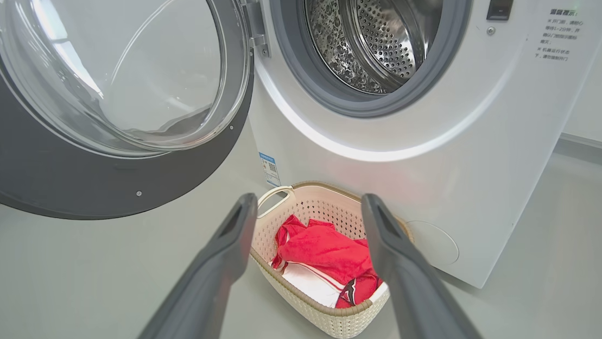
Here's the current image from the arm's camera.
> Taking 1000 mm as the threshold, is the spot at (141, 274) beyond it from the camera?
No.
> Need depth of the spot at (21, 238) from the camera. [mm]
789 mm.
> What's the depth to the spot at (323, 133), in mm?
561 mm.
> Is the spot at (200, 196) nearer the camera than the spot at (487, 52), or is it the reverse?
The spot at (487, 52).
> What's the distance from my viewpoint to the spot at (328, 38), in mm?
508 mm.
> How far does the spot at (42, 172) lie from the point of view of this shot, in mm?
287 mm.
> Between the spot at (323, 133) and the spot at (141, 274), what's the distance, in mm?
549 mm.
